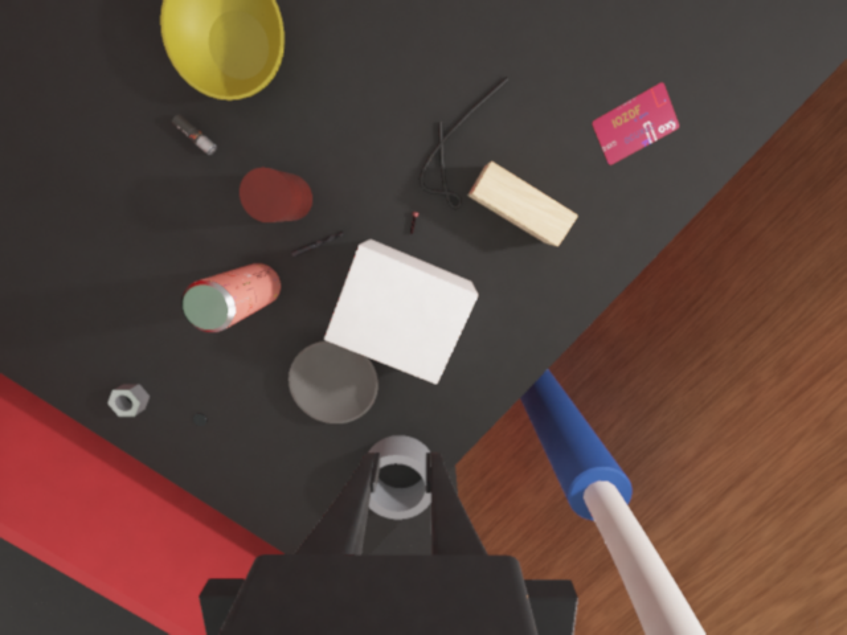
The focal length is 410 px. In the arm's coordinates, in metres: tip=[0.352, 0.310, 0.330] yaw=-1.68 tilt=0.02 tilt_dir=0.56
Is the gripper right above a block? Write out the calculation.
Block: at (522, 204)
Where the gripper would land: (420, 305)
Offset right in the image ≈ 0.110 m
Offset up in the image ≈ 0.106 m
Image right, in the arm's axes = (cos(yaw), sin(yaw)) = (cos(-1.68), sin(-1.68)) = (-0.109, -0.994)
Image up, in the arm's axes = (-sin(yaw), cos(yaw)) = (0.994, -0.109)
Move = offset right × image right + offset up × image up = 0.110 × (-0.109, -0.994) + 0.106 × (0.994, -0.109) = (0.093, -0.121) m
New position = tip + move = (0.352, 0.310) + (0.093, -0.121) = (0.445, 0.189) m
Length of the move = √(0.093² + (-0.121)²) = 0.153 m
Lined up (within 0.02 m)? 0.153 ≥ 0.02, so no
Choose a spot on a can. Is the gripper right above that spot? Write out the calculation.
Can: at (229, 296)
Where the gripper would land: (420, 305)
Offset right in the image ≈ -0.186 m
Offset up in the image ≈ 0.018 m
Image right, in the arm's axes = (cos(yaw), sin(yaw)) = (cos(-1.68), sin(-1.68)) = (-0.109, -0.994)
Image up, in the arm's axes = (-sin(yaw), cos(yaw)) = (0.994, -0.109)
Move = offset right × image right + offset up × image up = -0.186 × (-0.109, -0.994) + 0.018 × (0.994, -0.109) = (0.038, 0.183) m
New position = tip + move = (0.352, 0.310) + (0.038, 0.183) = (0.390, 0.493) m
Length of the move = √(0.038² + 0.183²) = 0.187 m
Lined up (within 0.02 m)? 0.187 ≥ 0.02, so no
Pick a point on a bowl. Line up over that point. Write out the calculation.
Bowl: at (332, 382)
Where the gripper would land: (420, 305)
Offset right in the image ≈ -0.123 m
Offset up in the image ≈ -0.129 m
Image right, in the arm's axes = (cos(yaw), sin(yaw)) = (cos(-1.68), sin(-1.68)) = (-0.109, -0.994)
Image up, in the arm's axes = (-sin(yaw), cos(yaw)) = (0.994, -0.109)
Move = offset right × image right + offset up × image up = -0.123 × (-0.109, -0.994) + (-0.129) × (0.994, -0.109) = (-0.115, 0.136) m
New position = tip + move = (0.352, 0.310) + (-0.115, 0.136) = (0.237, 0.446) m
Length of the move = √((-0.115)² + 0.136²) = 0.178 m
Lined up already (within 0.02 m)? 0.178 ≥ 0.02, so no
